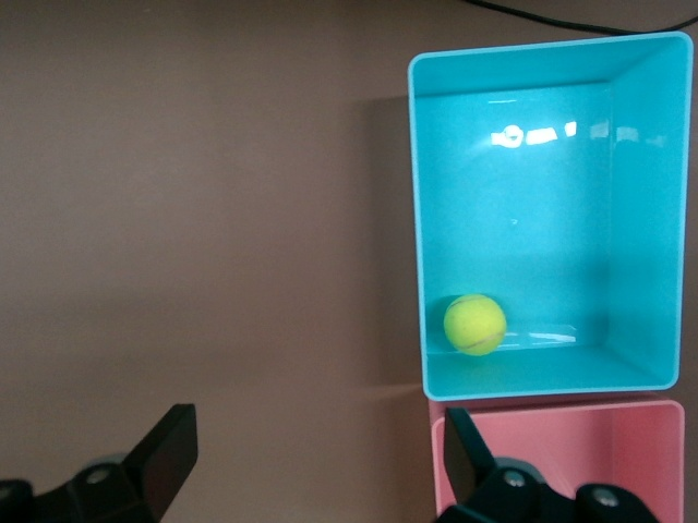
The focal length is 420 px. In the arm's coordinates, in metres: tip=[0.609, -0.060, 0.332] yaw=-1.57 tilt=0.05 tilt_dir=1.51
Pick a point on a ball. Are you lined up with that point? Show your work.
Ball: at (473, 320)
Spot straight below the gripper: (354, 281)
Offset right in the picture ≈ 0.126 m
Offset up in the picture ≈ -0.034 m
Picture right, in the arm's axes = (cos(yaw), sin(yaw)) = (cos(-1.57), sin(-1.57)) = (0.001, -1.000)
Picture up, in the arm's axes = (-sin(yaw), cos(yaw)) = (1.000, 0.001)
Move = offset right × picture right + offset up × picture up = 0.126 × (0.001, -1.000) + (-0.034) × (1.000, 0.001) = (-0.034, -0.126) m
Goal = tip + move = (0.609, -0.060) + (-0.034, -0.126) = (0.575, -0.186) m
Distance to move = √((-0.034)² + (-0.126)²) = 0.131 m
Lined up (within 0.02 m)? 0.131 ≥ 0.02, so no
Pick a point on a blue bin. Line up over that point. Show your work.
Blue bin: at (551, 146)
Spot straight below the gripper: (354, 281)
Offset right in the picture ≈ 0.221 m
Offset up in the picture ≈ 0.151 m
Picture right, in the arm's axes = (cos(yaw), sin(yaw)) = (cos(-1.57), sin(-1.57)) = (0.001, -1.000)
Picture up, in the arm's axes = (-sin(yaw), cos(yaw)) = (1.000, 0.001)
Move = offset right × picture right + offset up × picture up = 0.221 × (0.001, -1.000) + 0.151 × (1.000, 0.001) = (0.151, -0.221) m
Goal = tip + move = (0.609, -0.060) + (0.151, -0.221) = (0.760, -0.281) m
Distance to move = √(0.151² + (-0.221)²) = 0.268 m
Lined up before the move (within 0.02 m)? 0.268 ≥ 0.02, so no
